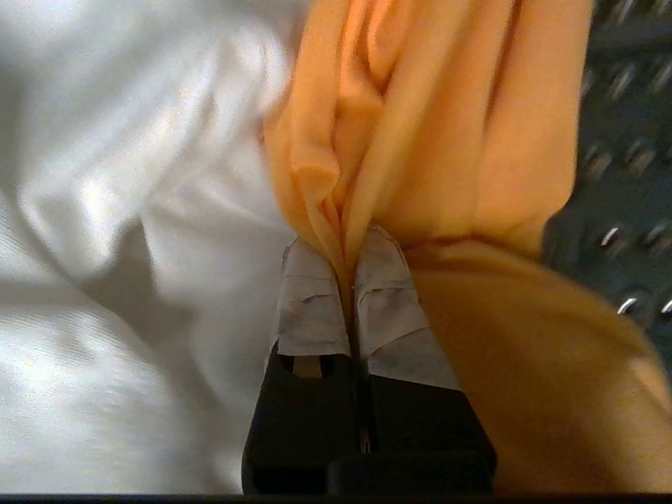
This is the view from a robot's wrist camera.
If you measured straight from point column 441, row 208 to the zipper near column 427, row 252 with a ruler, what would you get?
This photo doesn't show any zipper.

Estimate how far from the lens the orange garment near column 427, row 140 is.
It's 12.9cm away.

